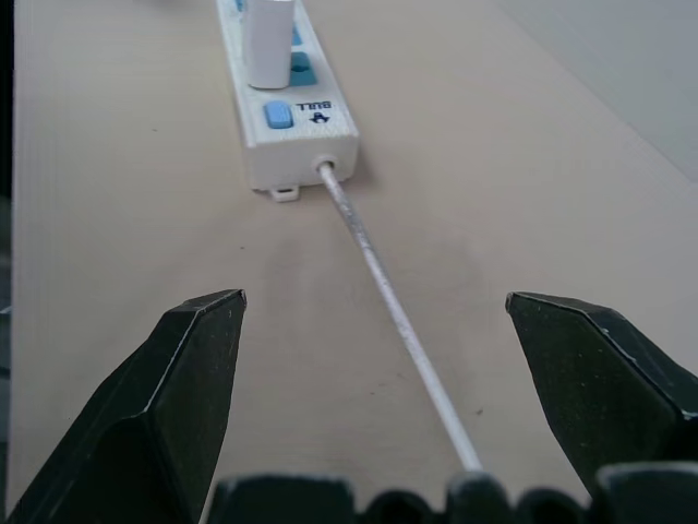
In the depth comparison of the spot at pixel x=276, y=198 and the spot at pixel x=687, y=206, the closer one is the spot at pixel x=276, y=198.
The spot at pixel x=254, y=253 appears at a camera distance of 8.5 in.
The blue switch located at x=278, y=116 sits 8.7 in from the camera.
The spot at pixel x=378, y=171 sits 10.4 in from the camera.
Looking through the camera, the spot at pixel x=259, y=98 is about 9.1 in away.
The Euclidean distance from the spot at pixel x=254, y=253 to the spot at pixel x=276, y=198 measures 1.5 in.
